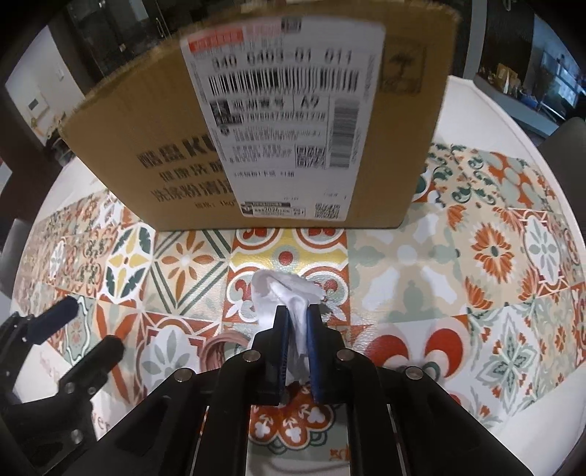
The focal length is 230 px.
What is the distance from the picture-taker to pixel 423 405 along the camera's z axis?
0.049 metres

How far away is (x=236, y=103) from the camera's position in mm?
78

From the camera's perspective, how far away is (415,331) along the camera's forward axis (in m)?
0.130

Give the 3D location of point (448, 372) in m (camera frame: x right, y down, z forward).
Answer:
(0.104, 0.082, 0.112)

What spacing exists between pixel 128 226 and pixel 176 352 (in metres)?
0.171

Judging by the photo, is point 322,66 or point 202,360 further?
point 202,360

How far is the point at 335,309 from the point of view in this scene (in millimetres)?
146

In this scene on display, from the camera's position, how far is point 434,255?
15.0cm

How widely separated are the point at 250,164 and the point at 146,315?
0.160m

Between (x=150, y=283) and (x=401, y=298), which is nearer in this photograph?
(x=401, y=298)

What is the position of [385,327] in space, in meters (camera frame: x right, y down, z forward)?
(0.058, 0.050, 0.135)

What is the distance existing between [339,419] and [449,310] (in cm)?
10.6

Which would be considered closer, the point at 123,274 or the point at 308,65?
the point at 308,65

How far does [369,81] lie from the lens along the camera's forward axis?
0.064 m

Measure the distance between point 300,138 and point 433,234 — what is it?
0.429 ft

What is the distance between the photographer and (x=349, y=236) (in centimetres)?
16.8

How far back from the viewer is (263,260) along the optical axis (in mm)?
170

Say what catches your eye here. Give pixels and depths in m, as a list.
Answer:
- open cardboard box (256, 121): 0.087 m
- crumpled white cloth (284, 293): 0.125 m
